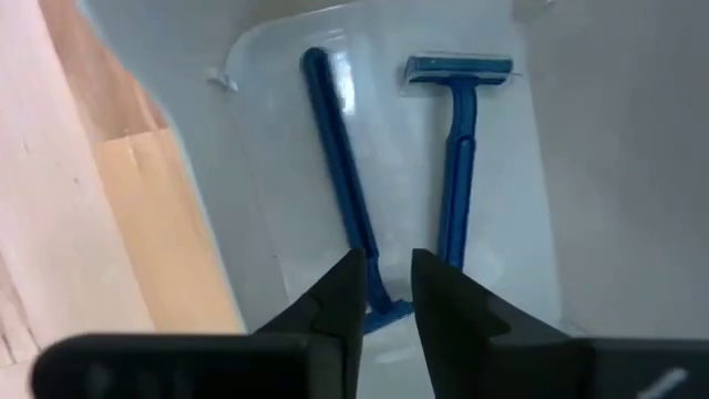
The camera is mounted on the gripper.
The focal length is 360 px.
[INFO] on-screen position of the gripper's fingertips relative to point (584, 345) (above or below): Above.
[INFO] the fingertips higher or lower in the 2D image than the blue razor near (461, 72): Lower.
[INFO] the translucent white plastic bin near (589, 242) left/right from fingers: Right by 87 mm.
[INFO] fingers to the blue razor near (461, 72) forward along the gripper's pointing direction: 55 mm.
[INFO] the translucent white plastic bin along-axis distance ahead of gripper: 37 mm.
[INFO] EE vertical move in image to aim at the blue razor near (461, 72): Up.
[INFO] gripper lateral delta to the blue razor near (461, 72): Right by 32 mm.
